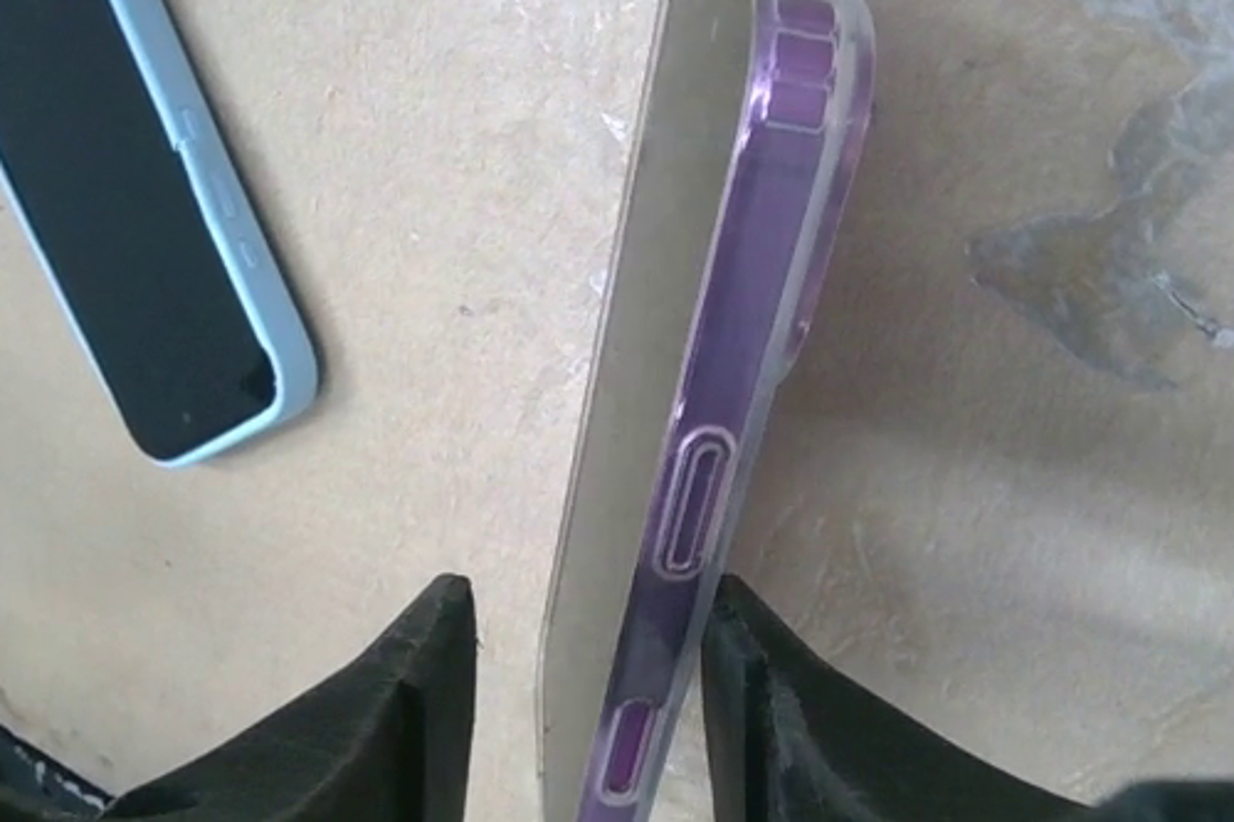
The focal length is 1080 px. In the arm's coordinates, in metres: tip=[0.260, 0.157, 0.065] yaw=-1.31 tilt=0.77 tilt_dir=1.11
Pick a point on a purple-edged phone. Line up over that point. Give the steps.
Purple-edged phone: at (758, 82)
Where the gripper would land: (770, 470)
Offset right in the picture: about 0.027 m
Offset up in the picture: about 0.068 m
Picture right, in the arm's axes = (cos(yaw), sin(yaw)) = (cos(-1.31), sin(-1.31)) = (0.258, -0.966)
Picture up, in the arm's axes = (-sin(yaw), cos(yaw)) = (0.966, 0.258)
Move = offset right * picture right + offset up * picture up = 0.027 * (0.258, -0.966) + 0.068 * (0.966, 0.258) = (0.073, -0.009) m
Goal = tip + move = (0.260, 0.157) + (0.073, -0.009) = (0.333, 0.148) m
Distance to move = sqrt(0.073^2 + (-0.009)^2) = 0.074 m
Lined up before the move (within 0.02 m)? 0.074 >= 0.02, so no
